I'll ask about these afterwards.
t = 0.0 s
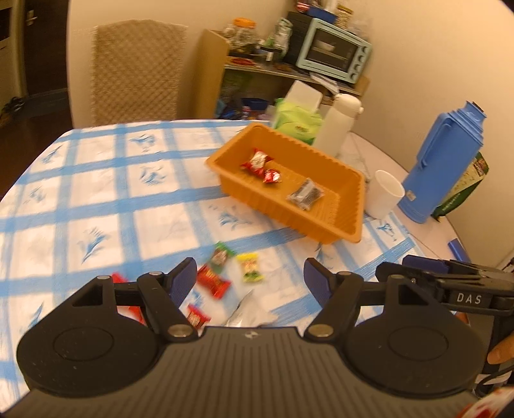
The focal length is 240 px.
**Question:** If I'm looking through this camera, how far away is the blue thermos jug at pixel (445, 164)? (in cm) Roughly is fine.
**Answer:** Approximately 43 cm

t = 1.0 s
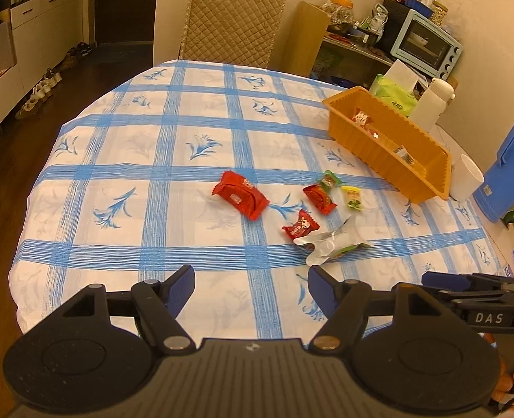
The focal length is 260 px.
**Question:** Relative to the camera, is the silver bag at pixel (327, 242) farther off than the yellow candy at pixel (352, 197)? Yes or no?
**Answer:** No

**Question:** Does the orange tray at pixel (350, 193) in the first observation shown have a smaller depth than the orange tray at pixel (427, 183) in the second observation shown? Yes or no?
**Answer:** No

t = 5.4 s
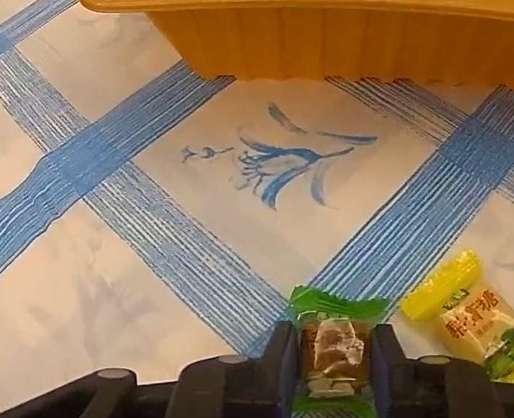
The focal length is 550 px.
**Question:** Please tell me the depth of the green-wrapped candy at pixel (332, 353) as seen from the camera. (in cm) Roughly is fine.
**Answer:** Approximately 13 cm

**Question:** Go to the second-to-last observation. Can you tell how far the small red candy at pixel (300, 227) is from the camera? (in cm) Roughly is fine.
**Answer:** Approximately 29 cm

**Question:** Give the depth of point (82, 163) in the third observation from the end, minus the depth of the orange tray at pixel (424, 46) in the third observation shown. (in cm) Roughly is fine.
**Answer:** 19 cm

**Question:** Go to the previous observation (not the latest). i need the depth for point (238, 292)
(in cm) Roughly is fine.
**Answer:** Approximately 25 cm

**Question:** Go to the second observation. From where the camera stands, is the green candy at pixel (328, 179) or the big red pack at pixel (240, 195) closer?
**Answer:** The big red pack

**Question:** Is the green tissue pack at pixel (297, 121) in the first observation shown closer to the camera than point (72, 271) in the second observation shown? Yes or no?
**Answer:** No

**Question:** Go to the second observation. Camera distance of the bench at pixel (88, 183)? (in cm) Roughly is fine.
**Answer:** Approximately 28 cm

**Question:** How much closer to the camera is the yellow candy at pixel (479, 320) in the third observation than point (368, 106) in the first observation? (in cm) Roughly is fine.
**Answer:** 107 cm

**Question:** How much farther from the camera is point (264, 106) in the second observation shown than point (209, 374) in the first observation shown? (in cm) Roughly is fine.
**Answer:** 42 cm

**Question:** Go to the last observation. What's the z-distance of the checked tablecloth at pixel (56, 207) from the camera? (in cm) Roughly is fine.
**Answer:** Approximately 21 cm

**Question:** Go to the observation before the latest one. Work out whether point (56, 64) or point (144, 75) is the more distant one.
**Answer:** Point (56, 64)

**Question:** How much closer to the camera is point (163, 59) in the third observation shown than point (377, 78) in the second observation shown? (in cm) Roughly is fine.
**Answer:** 34 cm

